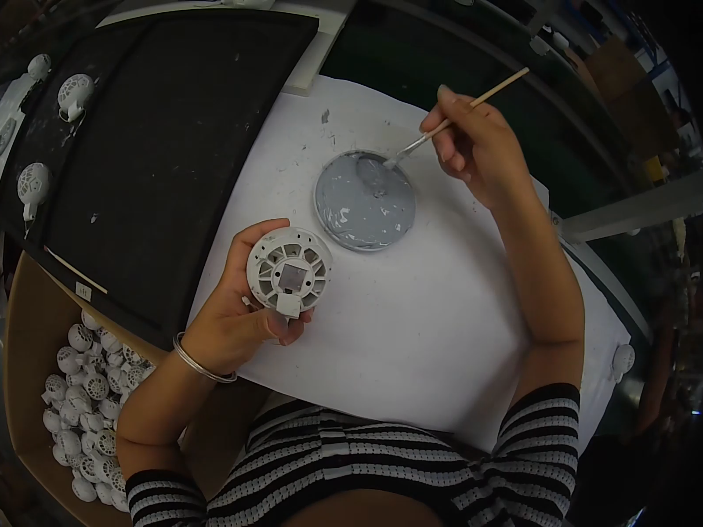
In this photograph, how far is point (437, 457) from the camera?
18.4cm

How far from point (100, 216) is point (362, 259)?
0.981 ft

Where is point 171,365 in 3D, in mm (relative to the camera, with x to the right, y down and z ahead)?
(-150, 89, 181)

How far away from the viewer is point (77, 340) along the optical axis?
328 mm

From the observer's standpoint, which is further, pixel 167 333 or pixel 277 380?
pixel 277 380

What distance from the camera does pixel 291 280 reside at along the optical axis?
0.580ft

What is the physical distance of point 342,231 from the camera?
9.67 inches

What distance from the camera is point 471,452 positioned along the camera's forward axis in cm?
29.3

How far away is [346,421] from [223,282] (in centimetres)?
24.3

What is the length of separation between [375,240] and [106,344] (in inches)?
23.87

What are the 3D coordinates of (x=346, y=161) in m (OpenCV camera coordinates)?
(-0.003, -0.101, 0.255)

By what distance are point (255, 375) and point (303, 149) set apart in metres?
0.234

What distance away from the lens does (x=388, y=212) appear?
0.841 ft

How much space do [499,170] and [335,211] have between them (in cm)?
14.8

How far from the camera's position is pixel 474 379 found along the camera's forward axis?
271 millimetres

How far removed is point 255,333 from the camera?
176mm

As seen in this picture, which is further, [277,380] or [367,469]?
[277,380]

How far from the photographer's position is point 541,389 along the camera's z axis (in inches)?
7.64

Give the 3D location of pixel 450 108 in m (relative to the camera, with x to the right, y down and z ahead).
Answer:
(0.078, -0.113, 0.168)

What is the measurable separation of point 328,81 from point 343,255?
0.214 meters
